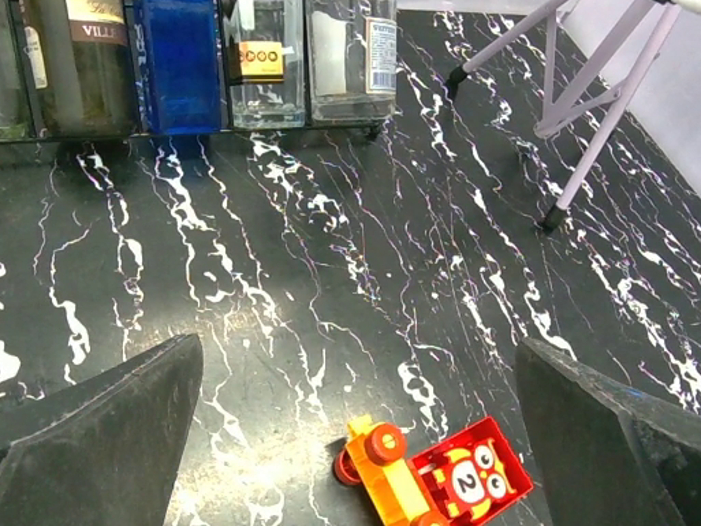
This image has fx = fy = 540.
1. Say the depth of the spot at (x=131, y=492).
About 4.1 inches
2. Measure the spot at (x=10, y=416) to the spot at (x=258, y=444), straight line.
About 12.7 inches
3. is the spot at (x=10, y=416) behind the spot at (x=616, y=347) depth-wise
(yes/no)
No
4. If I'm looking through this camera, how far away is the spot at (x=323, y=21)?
About 21.1 inches
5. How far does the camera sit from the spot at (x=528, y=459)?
About 17.8 inches
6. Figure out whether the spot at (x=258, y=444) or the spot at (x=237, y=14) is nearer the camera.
The spot at (x=258, y=444)
